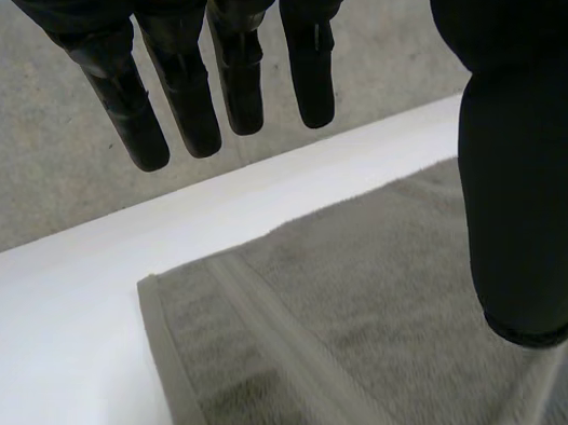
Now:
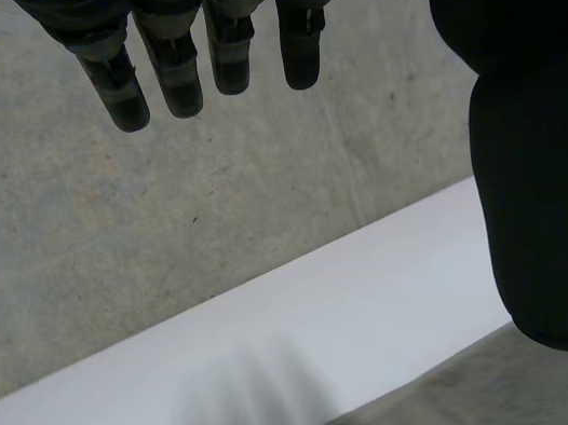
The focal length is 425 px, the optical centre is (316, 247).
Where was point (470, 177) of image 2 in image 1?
[335, 135]
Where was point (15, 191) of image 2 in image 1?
out of view
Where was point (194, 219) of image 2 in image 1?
[110, 146]
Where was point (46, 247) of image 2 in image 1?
out of view
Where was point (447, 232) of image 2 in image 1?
[297, 173]
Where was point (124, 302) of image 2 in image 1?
[50, 206]
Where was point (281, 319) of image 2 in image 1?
[170, 222]
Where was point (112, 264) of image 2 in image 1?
[41, 175]
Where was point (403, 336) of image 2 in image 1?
[240, 229]
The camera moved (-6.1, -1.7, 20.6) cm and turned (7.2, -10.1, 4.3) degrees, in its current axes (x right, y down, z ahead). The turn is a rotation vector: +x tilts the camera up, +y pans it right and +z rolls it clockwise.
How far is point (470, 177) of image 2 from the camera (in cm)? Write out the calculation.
Same point in image 1: (335, 135)
Lens distortion: small
Corrected for the turn = (335, 135) rotated by (-7.2, 10.1, -4.3) degrees = (403, 185)
Parallax in x = 403 - 470 = -67 px
Pixels from centre = 403 - 316 = 87 px
Depth = (focal length × move right - pixels from centre × move ahead) / parallax = (425 × (-6.1) - 87 × 20.6) / (-67) = (-2592.5 - 1792.2) / (-67) = -4384.7 / (-67) = 65.4 cm
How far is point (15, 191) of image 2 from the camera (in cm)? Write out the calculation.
Same point in image 1: out of view, so can't triangulate
Depth by eye ≈ 44.7 cm
